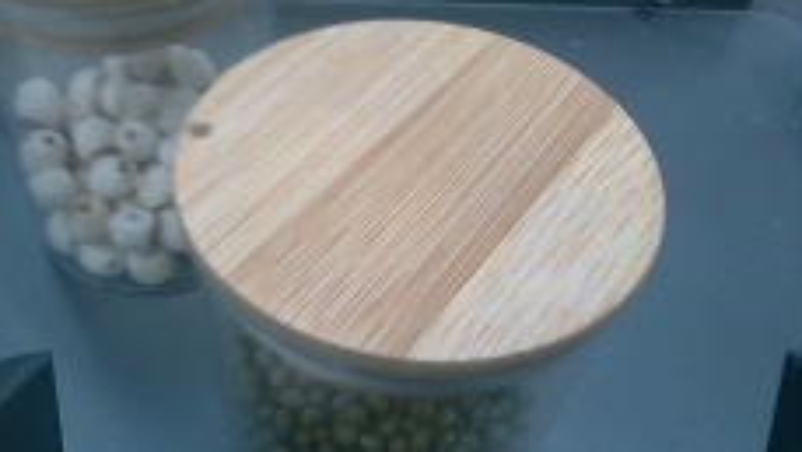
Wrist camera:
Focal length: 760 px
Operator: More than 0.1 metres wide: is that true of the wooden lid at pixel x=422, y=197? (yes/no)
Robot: no
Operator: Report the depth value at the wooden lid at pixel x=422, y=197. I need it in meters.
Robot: 0.097 metres
